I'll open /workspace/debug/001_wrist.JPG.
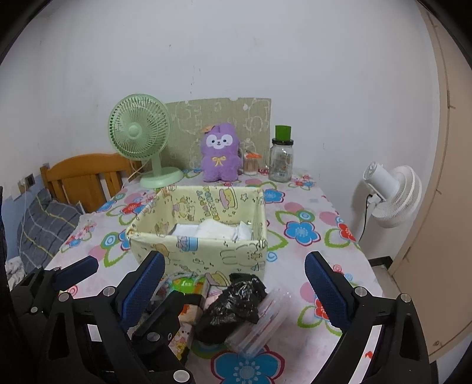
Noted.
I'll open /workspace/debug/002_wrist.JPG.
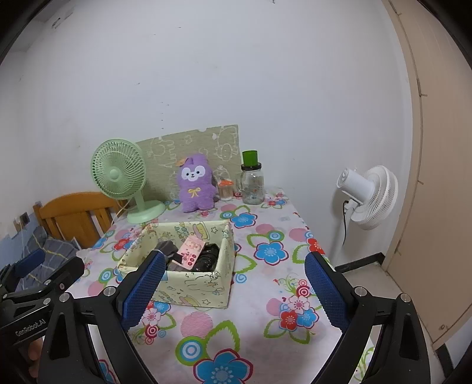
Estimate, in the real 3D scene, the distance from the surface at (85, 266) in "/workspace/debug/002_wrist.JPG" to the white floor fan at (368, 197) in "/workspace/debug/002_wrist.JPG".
1.053 metres
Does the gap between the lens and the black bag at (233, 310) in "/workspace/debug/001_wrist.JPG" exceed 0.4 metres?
no
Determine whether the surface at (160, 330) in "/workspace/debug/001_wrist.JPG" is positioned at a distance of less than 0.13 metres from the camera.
yes
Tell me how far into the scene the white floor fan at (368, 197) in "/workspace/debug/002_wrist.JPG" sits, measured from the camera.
0.602 metres
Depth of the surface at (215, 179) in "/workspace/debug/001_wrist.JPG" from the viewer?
0.614 metres
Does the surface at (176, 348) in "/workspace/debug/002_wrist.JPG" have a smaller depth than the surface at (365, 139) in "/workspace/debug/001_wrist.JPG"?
yes
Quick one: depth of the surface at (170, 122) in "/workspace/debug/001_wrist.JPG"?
0.485 metres
